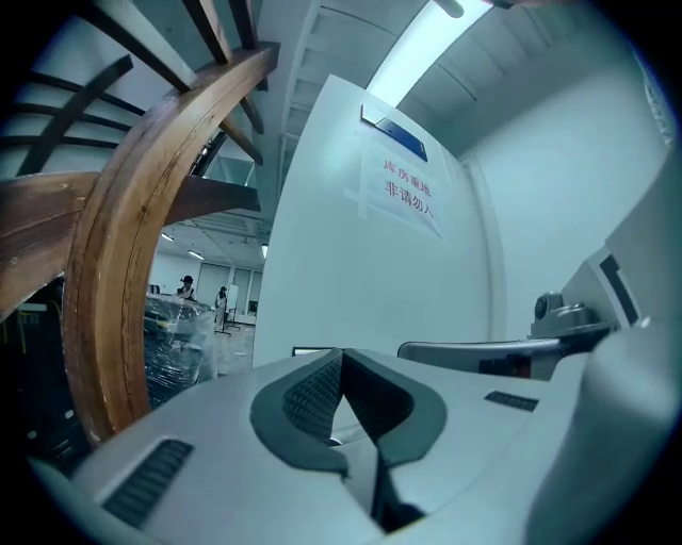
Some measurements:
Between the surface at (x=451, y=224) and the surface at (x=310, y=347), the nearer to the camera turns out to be the surface at (x=310, y=347).
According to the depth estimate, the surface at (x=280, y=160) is 1.18 meters from the camera.
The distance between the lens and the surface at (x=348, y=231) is 0.29 meters.
